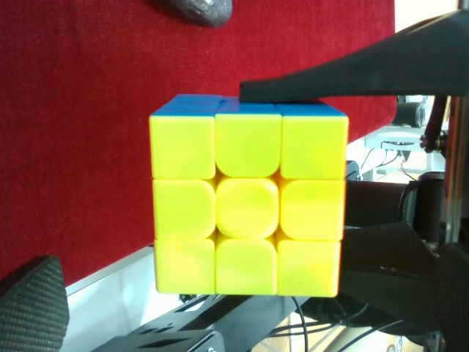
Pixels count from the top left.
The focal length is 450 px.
Pointing the TCP at the cube seen at (x=183, y=202) means moving it in the image up.
Centering the tool tip on the cube seen at (x=183, y=202) calls for a sideways translation of 1.7 cm left.
